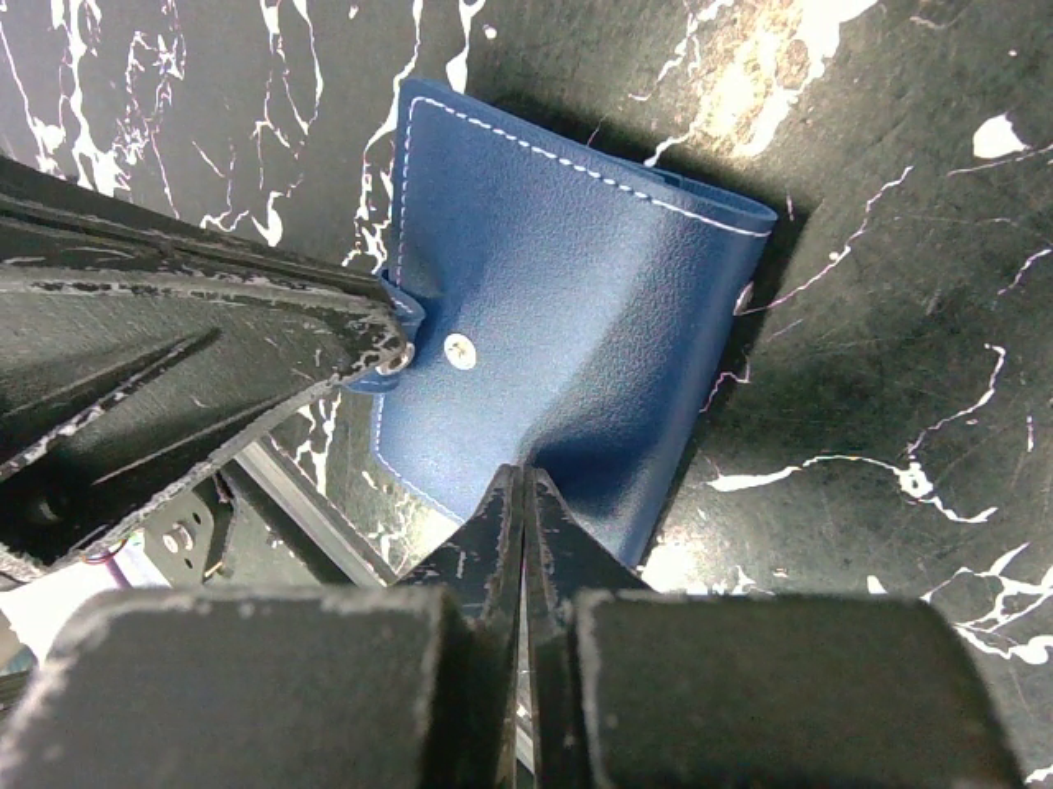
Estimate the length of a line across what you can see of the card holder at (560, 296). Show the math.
True span ≈ 7.0 cm
Opposite edges: (403, 288), (704, 399)
Span in the image = √((704 − 403)² + (399 − 288)²) = 321 px
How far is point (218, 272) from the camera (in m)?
0.111
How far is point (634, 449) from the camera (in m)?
0.131
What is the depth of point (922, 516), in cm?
11.8
